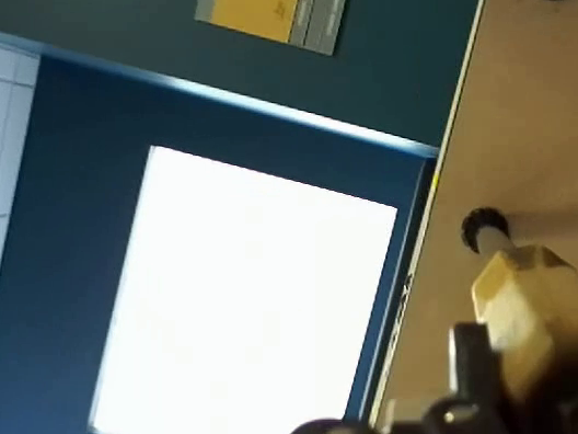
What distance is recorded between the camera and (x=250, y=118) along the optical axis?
420.3cm

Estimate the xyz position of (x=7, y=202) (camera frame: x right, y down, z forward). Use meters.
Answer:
(-1.432, -0.062, 4.505)

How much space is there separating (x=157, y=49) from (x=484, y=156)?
78.54 inches

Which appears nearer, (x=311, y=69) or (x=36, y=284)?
(x=311, y=69)

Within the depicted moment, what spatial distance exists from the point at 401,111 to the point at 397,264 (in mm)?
1864

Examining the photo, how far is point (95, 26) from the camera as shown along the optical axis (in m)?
2.392

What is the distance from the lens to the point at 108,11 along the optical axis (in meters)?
2.380

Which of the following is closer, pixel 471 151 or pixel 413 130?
pixel 471 151

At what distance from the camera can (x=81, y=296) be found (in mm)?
4453

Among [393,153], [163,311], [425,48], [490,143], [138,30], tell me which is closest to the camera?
[490,143]

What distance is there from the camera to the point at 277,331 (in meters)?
4.205

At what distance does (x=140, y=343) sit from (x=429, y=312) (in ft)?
13.270

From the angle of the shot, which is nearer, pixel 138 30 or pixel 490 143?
pixel 490 143

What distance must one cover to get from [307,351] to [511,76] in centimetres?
378.8

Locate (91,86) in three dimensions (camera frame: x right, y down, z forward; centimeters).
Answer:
(-97.7, -65.3, 439.7)

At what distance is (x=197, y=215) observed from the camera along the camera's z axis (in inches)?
168.62

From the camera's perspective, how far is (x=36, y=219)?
449.1 centimetres

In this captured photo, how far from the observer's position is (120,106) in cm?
436.5

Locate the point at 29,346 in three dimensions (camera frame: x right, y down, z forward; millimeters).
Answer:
(-1357, 701, 4526)

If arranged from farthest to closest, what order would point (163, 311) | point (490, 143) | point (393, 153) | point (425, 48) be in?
point (163, 311) → point (393, 153) → point (425, 48) → point (490, 143)

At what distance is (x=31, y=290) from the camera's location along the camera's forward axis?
4.514m

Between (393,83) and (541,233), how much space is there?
5.906 ft

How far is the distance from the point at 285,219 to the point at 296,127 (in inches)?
18.33
